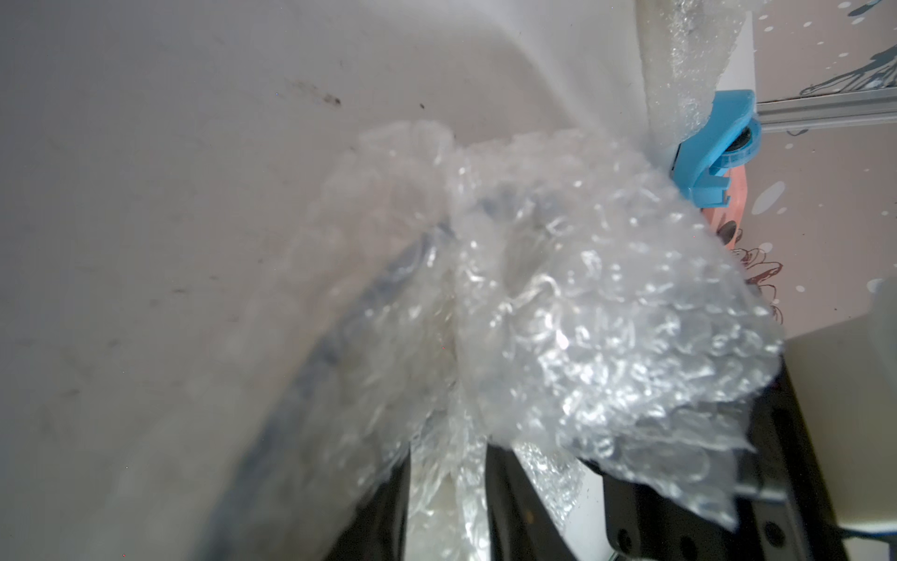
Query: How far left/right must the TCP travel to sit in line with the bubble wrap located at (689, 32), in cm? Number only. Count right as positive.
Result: 14
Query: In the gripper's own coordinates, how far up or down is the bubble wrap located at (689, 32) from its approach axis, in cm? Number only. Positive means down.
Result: -12
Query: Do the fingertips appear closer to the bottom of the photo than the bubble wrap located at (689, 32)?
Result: yes
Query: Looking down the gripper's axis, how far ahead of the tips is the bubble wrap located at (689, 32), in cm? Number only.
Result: 15
